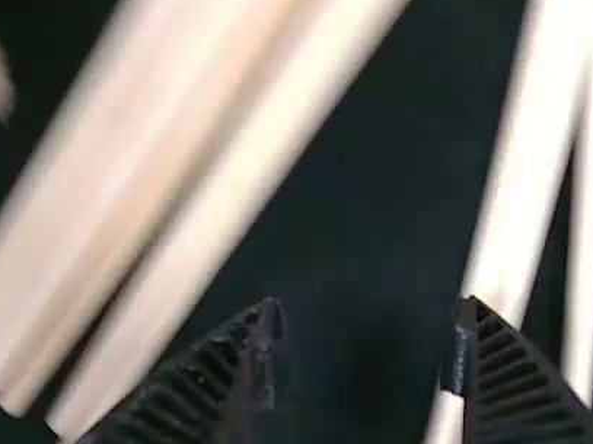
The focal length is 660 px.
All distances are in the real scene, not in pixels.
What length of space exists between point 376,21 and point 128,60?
1.92 inches

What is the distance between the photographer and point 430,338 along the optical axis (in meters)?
0.154

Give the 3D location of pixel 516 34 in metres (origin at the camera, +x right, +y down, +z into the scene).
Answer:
(0.043, -0.037, 0.128)

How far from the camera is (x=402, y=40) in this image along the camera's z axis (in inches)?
5.11

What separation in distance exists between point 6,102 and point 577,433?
12.2 centimetres

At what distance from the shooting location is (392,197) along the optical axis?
14.1 centimetres

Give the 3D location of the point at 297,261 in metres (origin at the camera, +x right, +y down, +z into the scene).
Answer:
(0.000, 0.009, 0.148)

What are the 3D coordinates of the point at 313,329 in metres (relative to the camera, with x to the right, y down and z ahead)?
(0.004, 0.025, 0.155)

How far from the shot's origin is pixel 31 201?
143 mm

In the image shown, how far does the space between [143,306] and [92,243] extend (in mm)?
18

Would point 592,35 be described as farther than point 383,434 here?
No

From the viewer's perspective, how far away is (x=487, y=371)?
109 millimetres

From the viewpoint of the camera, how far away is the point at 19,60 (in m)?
0.135

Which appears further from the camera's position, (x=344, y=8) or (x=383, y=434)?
(x=383, y=434)

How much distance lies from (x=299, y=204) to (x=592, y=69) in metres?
0.065

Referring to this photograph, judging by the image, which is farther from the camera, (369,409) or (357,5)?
(369,409)

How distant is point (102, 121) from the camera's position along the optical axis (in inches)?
5.37

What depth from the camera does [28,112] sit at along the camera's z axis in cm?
13.9

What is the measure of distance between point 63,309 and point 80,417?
30mm

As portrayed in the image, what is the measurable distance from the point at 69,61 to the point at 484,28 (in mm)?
82

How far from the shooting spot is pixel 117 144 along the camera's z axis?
0.138m
